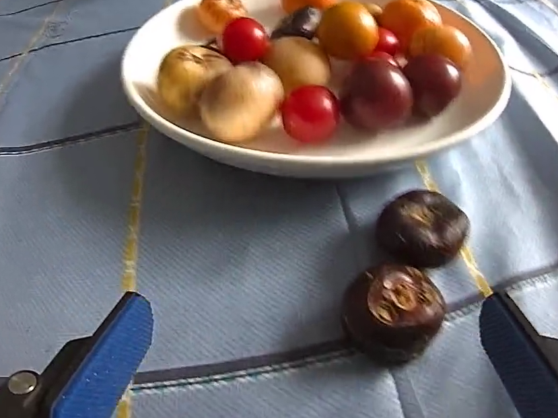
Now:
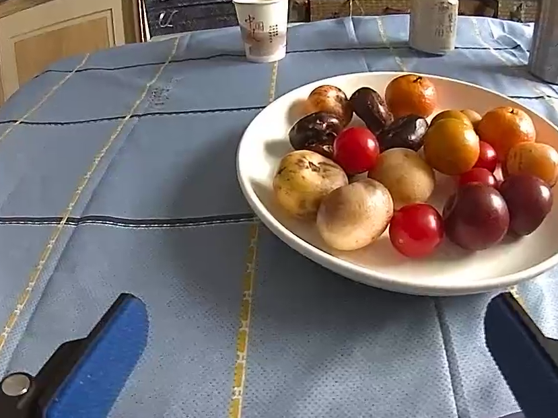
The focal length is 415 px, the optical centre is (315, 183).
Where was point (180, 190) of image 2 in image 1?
[71, 110]
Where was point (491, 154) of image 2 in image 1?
[393, 40]
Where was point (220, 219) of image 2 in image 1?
[109, 131]
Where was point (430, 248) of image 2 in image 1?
[326, 130]
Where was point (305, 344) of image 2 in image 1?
[196, 246]
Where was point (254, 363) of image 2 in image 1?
[144, 271]
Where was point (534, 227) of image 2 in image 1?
[442, 106]
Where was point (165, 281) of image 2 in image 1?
[54, 200]
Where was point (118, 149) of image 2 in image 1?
[13, 83]
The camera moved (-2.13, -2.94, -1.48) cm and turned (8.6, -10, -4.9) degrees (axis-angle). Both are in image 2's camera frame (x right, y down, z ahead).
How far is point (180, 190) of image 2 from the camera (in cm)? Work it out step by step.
Match in image 1: (71, 110)
Lens distortion: too large to triangulate
Depth ≈ 30.7 cm
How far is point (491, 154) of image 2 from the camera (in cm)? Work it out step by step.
Match in image 1: (393, 40)
Lens distortion: too large to triangulate
Depth ≈ 27.9 cm
